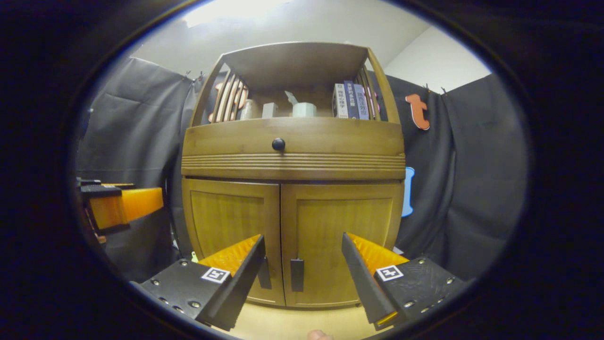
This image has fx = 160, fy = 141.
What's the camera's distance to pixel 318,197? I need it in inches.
roughly 10.9 inches
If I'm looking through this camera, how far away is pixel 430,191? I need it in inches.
roughly 26.4 inches
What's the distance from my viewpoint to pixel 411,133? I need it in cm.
roughly 67.1 centimetres
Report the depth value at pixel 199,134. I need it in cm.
roughly 29.6 centimetres
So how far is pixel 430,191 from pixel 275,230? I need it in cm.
roughly 91.3 centimetres
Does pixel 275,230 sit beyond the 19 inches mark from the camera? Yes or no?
no
